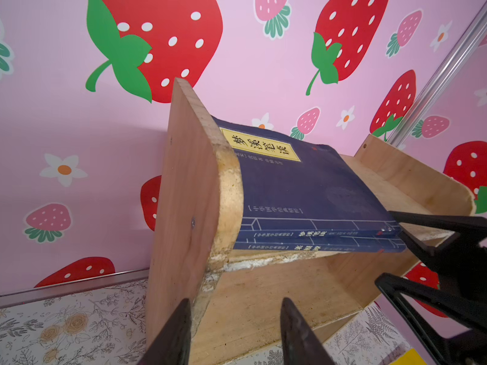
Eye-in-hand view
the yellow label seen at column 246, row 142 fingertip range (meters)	0.156
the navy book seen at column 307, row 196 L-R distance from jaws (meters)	right 0.066
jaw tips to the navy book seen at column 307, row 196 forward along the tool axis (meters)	0.100
